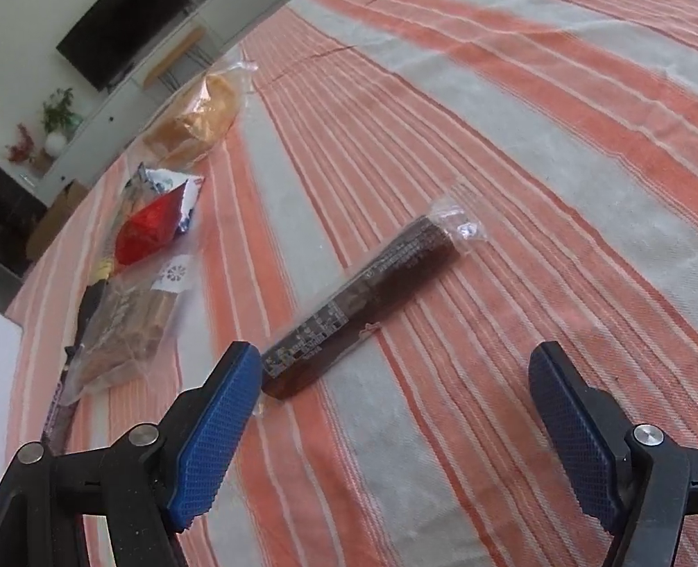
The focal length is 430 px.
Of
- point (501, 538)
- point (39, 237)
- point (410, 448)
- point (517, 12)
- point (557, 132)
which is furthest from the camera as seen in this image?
point (39, 237)

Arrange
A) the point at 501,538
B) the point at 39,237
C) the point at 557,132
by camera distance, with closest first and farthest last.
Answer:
the point at 501,538 → the point at 557,132 → the point at 39,237

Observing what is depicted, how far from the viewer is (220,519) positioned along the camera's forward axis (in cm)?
15.5

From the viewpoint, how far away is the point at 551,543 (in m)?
0.091

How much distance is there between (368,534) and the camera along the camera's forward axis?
0.398 ft

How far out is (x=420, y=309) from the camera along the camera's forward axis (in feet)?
0.503

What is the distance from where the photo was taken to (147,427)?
80 millimetres

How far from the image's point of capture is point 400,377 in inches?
5.66

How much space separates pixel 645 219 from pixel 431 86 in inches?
5.60

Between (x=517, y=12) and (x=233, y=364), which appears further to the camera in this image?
(x=517, y=12)

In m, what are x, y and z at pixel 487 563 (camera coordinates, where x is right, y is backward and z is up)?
(0.036, -0.098, -0.081)

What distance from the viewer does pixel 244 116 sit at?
337 mm

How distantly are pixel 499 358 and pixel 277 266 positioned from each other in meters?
0.122

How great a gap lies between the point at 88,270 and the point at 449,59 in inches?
15.65

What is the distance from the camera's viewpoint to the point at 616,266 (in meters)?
0.116

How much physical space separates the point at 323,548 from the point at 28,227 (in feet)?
11.972

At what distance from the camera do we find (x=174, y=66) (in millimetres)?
2301

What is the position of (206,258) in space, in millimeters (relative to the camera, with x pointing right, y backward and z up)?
(-89, -256, 14)

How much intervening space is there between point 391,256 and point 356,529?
96 mm

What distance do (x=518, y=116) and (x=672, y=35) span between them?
9.5 centimetres

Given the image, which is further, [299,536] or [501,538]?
[299,536]

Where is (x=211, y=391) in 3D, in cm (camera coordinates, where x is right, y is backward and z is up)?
(-3.2, -9.5, -2.6)

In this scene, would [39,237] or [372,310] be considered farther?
[39,237]
